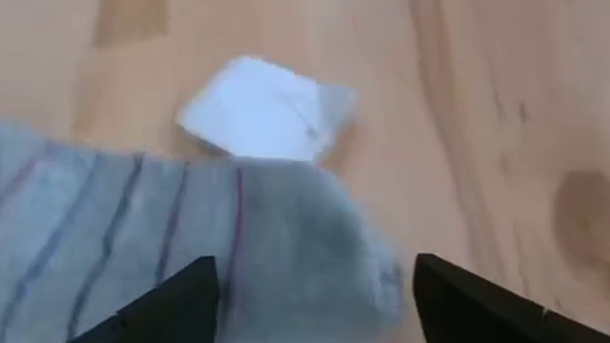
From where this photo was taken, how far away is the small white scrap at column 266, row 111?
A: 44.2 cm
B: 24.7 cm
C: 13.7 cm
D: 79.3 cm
C
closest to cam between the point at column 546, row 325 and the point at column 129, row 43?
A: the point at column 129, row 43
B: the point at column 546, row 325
B
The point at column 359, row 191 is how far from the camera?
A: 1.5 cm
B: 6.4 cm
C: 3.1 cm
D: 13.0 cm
D
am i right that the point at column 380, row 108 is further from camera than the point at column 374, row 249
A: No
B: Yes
B
